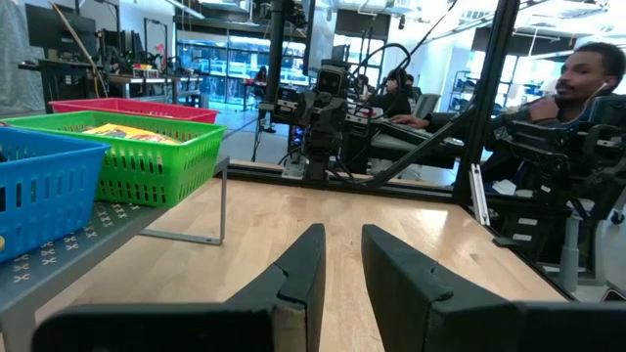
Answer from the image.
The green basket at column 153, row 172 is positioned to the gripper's left.
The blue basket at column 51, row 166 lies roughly 17.4 centimeters from the fingertips.
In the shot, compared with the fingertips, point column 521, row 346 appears lower.
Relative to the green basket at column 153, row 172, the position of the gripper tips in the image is lower.
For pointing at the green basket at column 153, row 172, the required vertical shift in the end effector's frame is down.
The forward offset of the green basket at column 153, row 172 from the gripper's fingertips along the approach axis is 14.0 centimeters.
